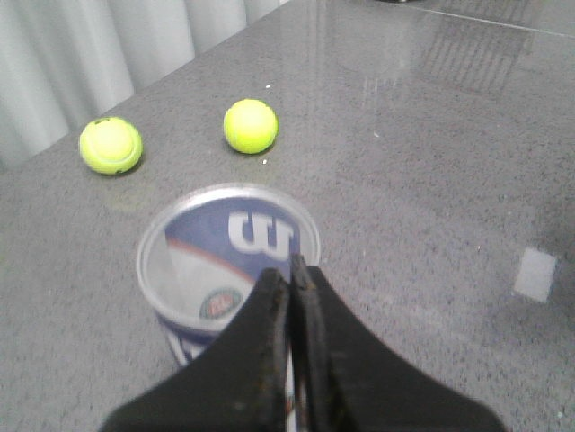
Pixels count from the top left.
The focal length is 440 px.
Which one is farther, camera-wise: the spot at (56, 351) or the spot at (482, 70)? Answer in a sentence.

The spot at (482, 70) is farther.

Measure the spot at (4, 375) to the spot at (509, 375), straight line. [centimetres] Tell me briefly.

Just about 40.5 cm.

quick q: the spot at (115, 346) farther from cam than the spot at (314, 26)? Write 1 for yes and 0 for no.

0

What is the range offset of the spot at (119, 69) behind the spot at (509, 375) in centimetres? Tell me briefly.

Around 28.8 cm, I think.

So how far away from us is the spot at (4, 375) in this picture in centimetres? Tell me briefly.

Somewhere near 36.3 cm.

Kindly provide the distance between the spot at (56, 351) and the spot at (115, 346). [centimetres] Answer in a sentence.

The distance is about 5.0 cm.

